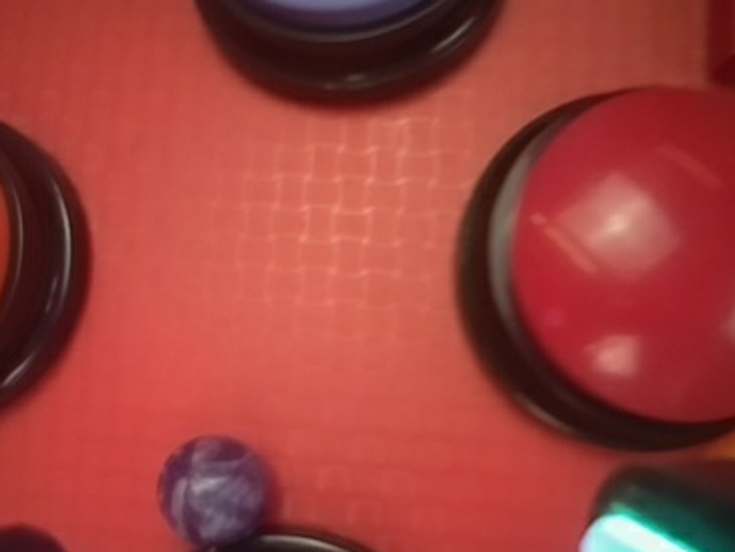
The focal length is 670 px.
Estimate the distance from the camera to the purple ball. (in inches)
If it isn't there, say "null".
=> It's about 5.5 inches away.
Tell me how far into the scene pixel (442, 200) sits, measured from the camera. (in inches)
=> Estimated at 6.8 inches.
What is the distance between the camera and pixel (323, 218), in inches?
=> Estimated at 6.8 inches.
